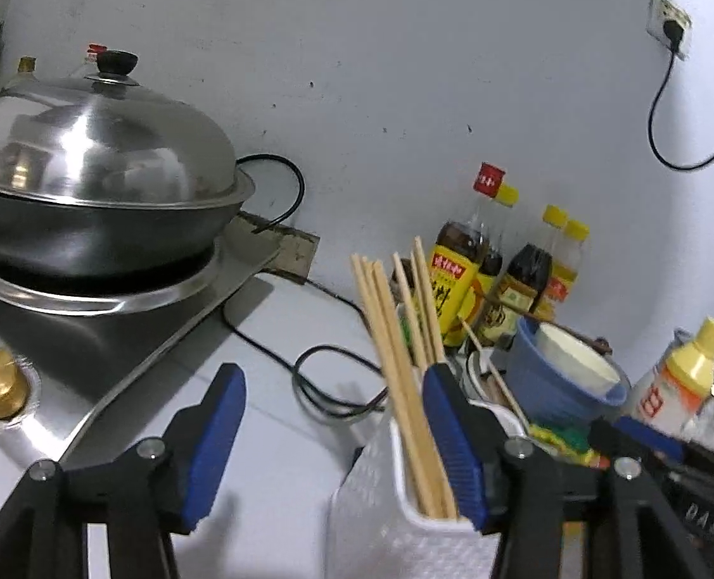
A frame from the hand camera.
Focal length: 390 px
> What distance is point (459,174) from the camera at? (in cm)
Its depth is about 51.8 centimetres.
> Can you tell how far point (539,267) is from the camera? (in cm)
It's about 48.0 centimetres away.
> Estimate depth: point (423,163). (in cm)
Estimated at 51.9 centimetres.
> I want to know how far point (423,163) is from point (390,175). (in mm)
Best guess: 50 millimetres.
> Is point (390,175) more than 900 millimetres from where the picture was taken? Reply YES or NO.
NO
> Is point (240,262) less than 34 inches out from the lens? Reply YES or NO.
YES
